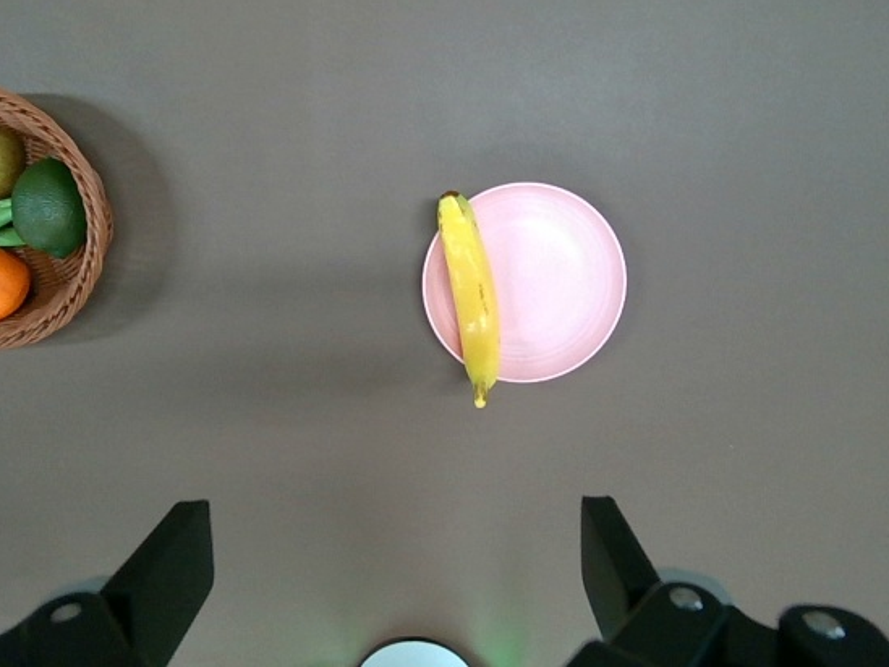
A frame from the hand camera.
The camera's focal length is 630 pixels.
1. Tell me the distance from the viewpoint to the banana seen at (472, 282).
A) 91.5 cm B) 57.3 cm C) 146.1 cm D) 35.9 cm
B
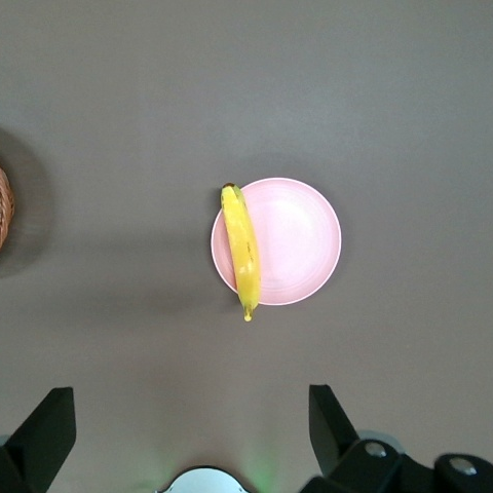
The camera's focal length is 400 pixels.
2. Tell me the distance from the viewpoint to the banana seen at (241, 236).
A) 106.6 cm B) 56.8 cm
B
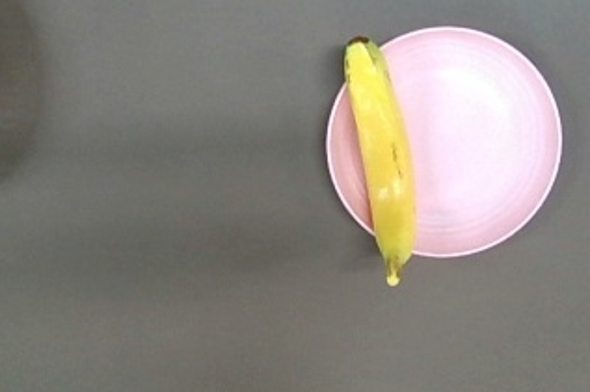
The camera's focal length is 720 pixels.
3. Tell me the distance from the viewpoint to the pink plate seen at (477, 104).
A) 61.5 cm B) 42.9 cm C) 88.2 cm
A
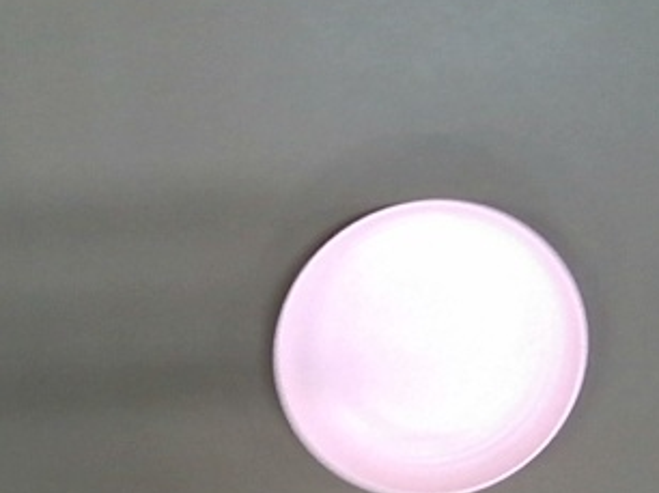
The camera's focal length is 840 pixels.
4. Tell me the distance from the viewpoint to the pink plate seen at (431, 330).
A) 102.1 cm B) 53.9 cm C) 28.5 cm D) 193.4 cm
B
